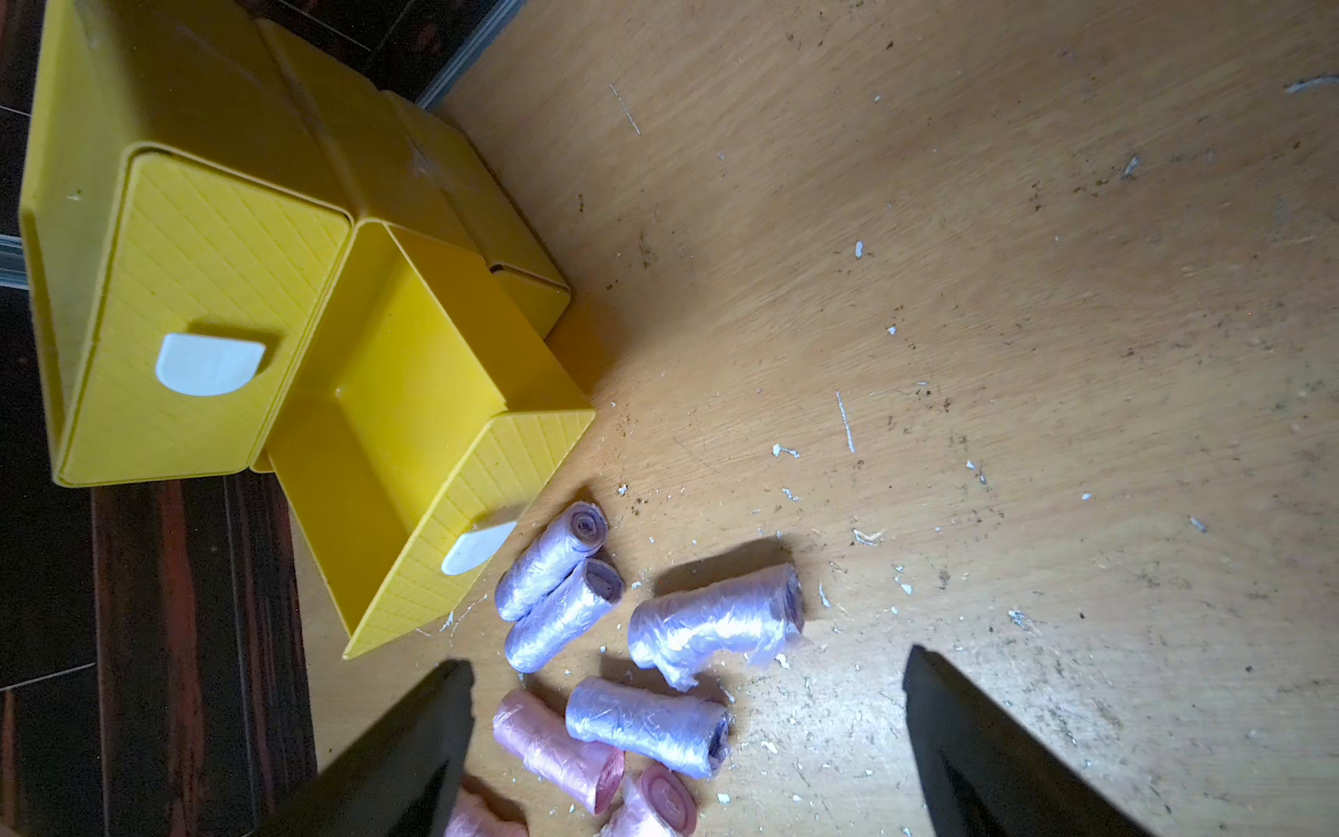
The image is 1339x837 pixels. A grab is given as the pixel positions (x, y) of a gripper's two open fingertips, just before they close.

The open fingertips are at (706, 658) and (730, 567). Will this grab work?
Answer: No

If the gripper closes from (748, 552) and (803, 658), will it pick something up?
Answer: Yes

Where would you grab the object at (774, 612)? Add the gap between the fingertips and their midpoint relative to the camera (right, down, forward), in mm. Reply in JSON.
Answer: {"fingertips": [[704, 561], [736, 666]], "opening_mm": 59, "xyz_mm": [25, 112, 283]}

